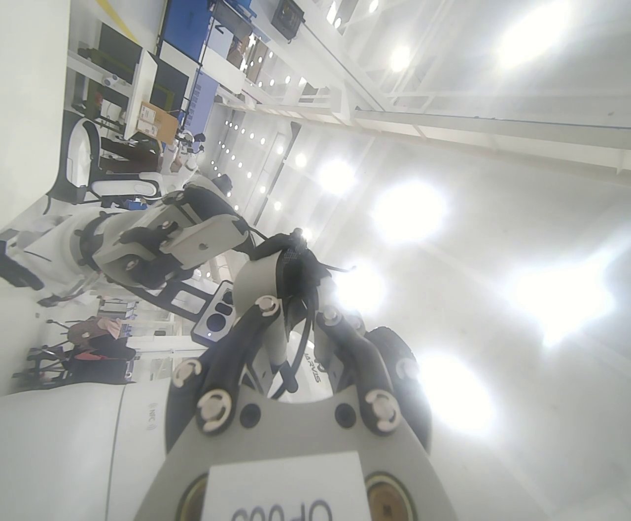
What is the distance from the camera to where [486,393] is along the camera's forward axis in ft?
7.35

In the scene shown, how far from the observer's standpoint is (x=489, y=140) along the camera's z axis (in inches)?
97.65

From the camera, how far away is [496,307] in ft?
7.52

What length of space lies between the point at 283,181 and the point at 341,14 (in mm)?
3418

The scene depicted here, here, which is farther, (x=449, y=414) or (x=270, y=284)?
(x=449, y=414)

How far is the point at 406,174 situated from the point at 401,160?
0.30m

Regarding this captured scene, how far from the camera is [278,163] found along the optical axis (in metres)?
6.25

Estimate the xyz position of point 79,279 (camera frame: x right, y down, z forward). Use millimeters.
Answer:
(-199, 19, 195)

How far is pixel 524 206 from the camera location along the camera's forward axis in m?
2.26

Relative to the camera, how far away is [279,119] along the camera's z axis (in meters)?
6.43

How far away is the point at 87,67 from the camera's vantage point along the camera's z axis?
1.39 m

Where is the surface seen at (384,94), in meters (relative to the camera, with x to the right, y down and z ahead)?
(1.466, -2.961, 3.967)

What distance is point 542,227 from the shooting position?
212.6 cm

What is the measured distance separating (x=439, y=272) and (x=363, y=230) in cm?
144.6

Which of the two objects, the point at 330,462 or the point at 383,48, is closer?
the point at 330,462

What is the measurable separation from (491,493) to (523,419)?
83.2 centimetres

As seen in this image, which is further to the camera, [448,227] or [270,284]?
[448,227]

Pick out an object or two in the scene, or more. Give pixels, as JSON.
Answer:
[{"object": "curved strand", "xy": [305, 336]}]
